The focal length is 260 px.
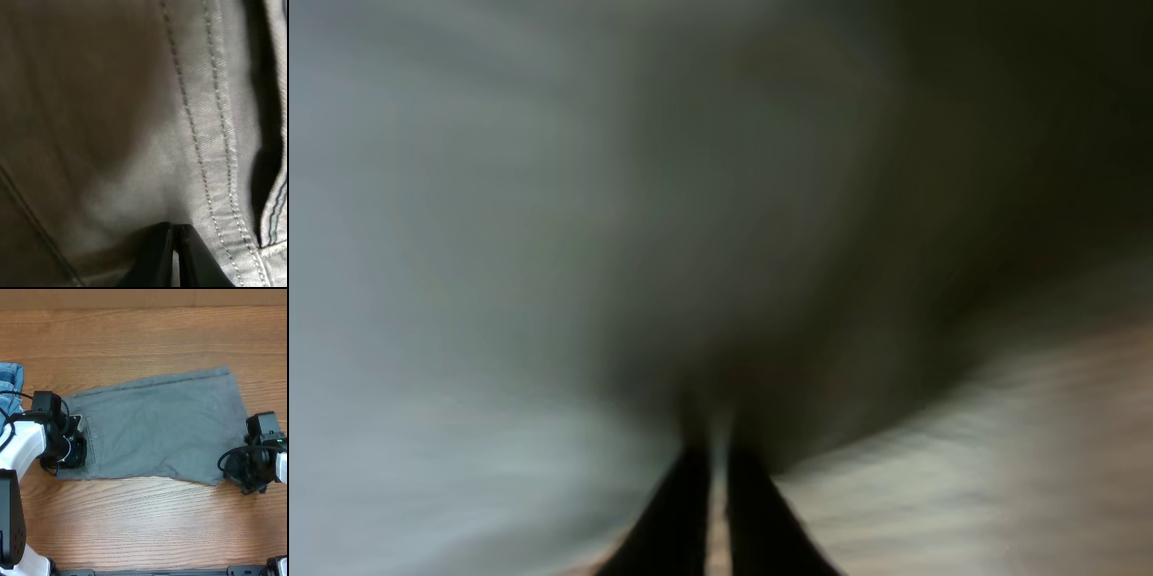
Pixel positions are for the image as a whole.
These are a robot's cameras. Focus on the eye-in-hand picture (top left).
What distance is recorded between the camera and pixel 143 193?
0.092 meters

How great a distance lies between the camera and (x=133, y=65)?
7.6 cm

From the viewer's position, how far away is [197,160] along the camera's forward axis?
91mm

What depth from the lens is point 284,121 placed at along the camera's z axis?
3.48 inches

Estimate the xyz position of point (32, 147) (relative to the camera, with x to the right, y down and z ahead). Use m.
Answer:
(-0.033, 0.001, 0.081)

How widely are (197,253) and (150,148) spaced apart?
3.5 cm

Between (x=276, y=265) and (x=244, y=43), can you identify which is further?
(x=276, y=265)

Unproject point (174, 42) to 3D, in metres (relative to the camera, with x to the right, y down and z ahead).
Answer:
(0.009, -0.030, 0.075)

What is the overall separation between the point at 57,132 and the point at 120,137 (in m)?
0.019

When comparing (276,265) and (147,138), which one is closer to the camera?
(147,138)

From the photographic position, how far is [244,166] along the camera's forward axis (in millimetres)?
94

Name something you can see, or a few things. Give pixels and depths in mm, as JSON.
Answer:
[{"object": "grey fabric", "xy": [80, 119], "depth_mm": 80}]

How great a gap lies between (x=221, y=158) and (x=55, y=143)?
0.056 meters

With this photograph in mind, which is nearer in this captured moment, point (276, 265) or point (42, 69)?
point (42, 69)

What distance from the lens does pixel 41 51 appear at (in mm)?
72

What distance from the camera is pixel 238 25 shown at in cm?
7.5

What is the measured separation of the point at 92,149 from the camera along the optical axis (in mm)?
84

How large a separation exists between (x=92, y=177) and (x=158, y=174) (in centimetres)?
2.2
